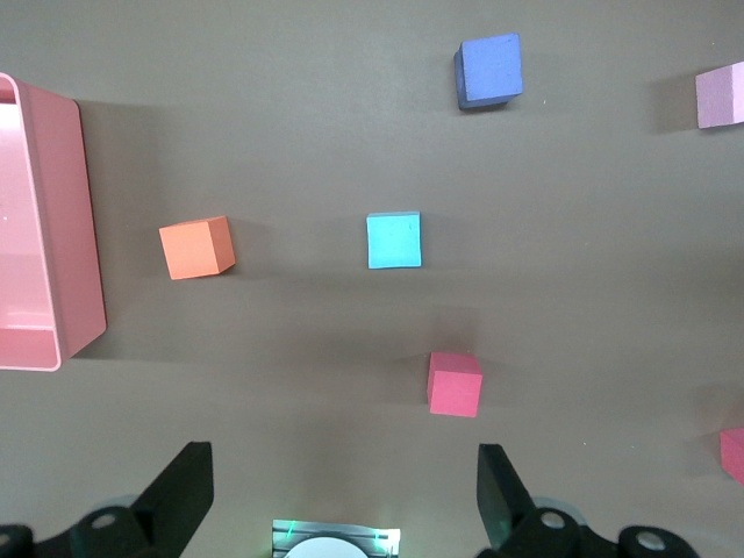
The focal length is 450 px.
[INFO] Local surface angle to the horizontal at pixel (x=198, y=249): 2 deg
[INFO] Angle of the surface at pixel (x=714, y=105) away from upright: 6 deg
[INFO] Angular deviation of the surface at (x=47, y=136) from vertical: 7 deg
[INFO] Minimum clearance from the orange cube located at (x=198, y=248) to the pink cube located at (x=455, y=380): 10.9 inches
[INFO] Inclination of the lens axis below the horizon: 75 deg
